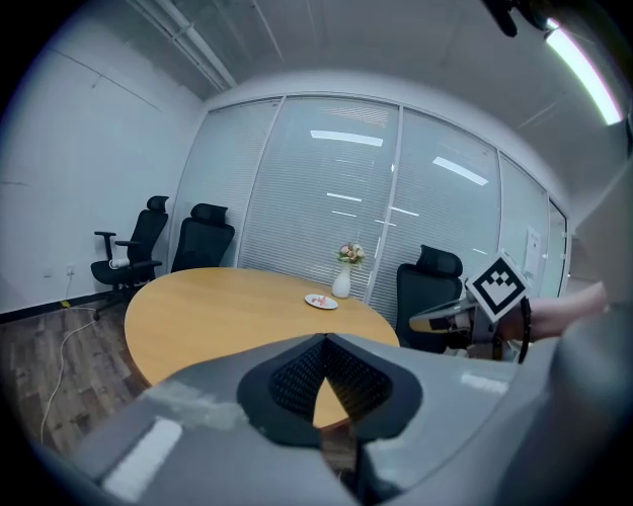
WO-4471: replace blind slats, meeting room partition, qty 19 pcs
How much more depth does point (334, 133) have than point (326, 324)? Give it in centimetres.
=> Close to 54.6 cm.
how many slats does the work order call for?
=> 19 pcs
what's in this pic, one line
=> A wrist or gripper camera view of a meeting room with a wooden table, black chairs and a second marker-tagged device on the right.
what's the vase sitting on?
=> The vase is on the wooden table, near its far edge.
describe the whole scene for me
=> A light wood table with rounded edges stands in a room with black office chairs around it and glass partitions with blinds behind. A white vase of flowers and a plate are on the table. Gripper jaws fill the foreground, and an arm on the right is by a device with a black and white square marker.
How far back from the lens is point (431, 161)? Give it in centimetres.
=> About 92.2 cm.
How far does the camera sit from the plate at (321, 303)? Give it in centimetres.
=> Its depth is about 67.5 cm.
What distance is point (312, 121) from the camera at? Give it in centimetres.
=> Estimated at 107.0 cm.
